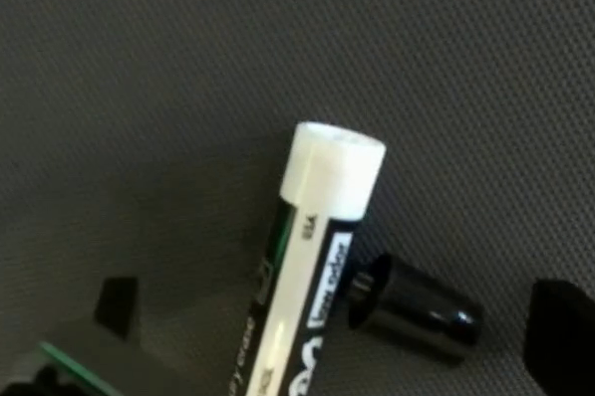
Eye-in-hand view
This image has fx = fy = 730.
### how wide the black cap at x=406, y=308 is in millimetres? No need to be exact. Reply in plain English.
17mm

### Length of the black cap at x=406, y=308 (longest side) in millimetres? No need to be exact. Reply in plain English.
I'd put the black cap at x=406, y=308 at 30mm.

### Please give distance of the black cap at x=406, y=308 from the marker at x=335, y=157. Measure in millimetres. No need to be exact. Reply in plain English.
Estimated: 43mm.

